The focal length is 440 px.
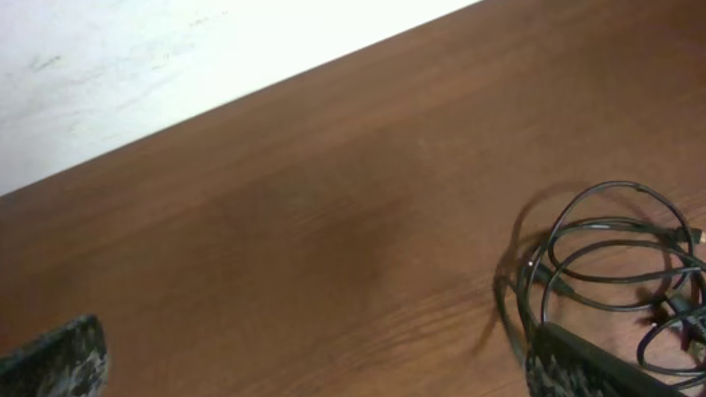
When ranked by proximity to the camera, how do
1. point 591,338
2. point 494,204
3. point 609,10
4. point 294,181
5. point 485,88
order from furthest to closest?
point 609,10, point 485,88, point 294,181, point 494,204, point 591,338

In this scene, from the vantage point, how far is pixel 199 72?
23.09 inches

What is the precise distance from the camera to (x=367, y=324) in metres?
0.485

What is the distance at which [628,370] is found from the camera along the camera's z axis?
0.075 meters

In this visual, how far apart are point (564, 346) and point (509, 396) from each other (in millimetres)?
406

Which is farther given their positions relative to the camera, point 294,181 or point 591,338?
point 294,181

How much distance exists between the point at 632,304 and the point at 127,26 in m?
0.634

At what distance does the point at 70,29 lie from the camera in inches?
18.39

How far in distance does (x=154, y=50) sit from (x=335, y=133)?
0.256m

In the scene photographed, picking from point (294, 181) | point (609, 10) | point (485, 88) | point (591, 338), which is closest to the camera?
point (591, 338)

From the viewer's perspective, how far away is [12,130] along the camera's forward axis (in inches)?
21.22

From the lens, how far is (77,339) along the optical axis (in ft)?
0.265

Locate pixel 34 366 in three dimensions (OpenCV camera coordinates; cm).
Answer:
(-5.2, 2.7, 6.8)

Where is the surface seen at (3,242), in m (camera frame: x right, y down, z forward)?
(-0.489, 0.062, 0.579)

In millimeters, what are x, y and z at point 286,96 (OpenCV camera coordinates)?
(-99, -152, 645)

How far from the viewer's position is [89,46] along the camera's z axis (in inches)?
19.41

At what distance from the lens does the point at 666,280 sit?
1.568 feet

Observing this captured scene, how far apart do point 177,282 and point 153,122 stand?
0.249 meters

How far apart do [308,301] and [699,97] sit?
1.807 feet

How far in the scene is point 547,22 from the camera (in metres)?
0.660

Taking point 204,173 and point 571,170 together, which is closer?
point 571,170

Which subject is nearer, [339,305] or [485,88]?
[339,305]

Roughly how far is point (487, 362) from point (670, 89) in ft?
1.410
